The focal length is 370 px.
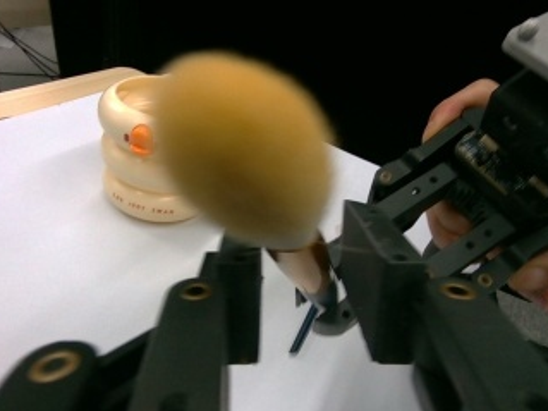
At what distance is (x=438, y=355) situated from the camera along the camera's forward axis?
0.215 feet

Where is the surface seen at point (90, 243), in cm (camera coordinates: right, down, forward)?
(-14.3, 2.9, 28.9)

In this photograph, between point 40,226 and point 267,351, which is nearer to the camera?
point 267,351

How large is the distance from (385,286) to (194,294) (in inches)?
1.58

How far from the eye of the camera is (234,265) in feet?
0.266

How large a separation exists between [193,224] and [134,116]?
109 millimetres

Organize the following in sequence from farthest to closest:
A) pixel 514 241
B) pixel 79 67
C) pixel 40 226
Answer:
pixel 79 67 → pixel 40 226 → pixel 514 241

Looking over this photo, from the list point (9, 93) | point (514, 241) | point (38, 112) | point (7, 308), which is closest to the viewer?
point (514, 241)

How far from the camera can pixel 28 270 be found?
257mm

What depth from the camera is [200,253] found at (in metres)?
0.308

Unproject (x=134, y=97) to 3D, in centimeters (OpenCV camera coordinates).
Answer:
(-12.2, -9.5, 32.5)

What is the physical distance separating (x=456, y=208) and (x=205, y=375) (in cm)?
17.0

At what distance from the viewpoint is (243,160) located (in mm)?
61

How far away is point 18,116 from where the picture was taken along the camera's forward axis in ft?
1.322

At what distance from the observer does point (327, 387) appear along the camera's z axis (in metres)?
0.244

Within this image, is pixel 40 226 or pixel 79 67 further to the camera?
pixel 79 67

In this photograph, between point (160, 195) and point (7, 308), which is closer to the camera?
point (7, 308)

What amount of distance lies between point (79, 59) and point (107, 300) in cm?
154.3

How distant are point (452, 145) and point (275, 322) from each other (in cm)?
17.0

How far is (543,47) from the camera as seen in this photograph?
0.136 m

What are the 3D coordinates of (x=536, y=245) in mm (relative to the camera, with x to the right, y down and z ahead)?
(107, 16, 151)

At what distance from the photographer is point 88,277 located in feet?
0.868

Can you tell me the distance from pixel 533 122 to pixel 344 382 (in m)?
0.191
